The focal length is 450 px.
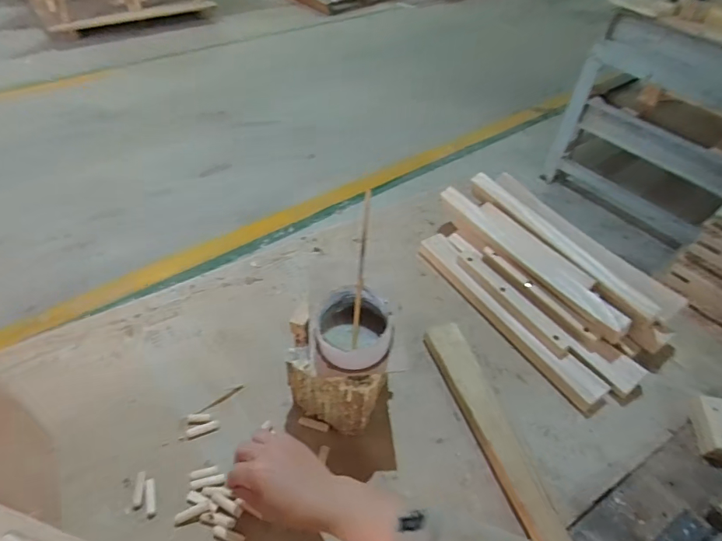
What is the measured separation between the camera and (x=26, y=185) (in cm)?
214.9

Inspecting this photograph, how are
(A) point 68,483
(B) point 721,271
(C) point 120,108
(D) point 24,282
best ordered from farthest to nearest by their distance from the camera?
1. (C) point 120,108
2. (D) point 24,282
3. (B) point 721,271
4. (A) point 68,483

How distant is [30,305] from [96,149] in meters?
1.075

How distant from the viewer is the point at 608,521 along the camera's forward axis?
536mm

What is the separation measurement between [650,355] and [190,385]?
0.690 metres

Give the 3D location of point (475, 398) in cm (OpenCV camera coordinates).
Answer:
(15.9, 17.7, 62.2)

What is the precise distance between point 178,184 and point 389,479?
2.330m

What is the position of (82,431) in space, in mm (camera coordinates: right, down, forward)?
(-363, 210, 585)

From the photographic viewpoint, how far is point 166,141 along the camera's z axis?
244.5 centimetres

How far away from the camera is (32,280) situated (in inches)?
69.76

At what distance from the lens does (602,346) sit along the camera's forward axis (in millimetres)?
670

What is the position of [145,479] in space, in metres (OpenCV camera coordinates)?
(-0.261, 0.254, 0.544)

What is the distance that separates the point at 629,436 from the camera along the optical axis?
62.1 cm

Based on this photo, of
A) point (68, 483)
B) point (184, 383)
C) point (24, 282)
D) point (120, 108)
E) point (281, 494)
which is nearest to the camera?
point (281, 494)

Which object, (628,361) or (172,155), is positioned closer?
(628,361)

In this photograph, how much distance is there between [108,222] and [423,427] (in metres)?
2.120

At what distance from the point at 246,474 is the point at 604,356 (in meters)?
0.531

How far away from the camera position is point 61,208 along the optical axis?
2115mm

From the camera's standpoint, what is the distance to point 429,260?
81.8cm

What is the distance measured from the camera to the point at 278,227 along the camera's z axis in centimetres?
212.3

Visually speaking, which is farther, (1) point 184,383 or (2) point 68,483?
(1) point 184,383

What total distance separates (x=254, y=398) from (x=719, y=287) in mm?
1703

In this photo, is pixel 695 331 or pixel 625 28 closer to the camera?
pixel 695 331
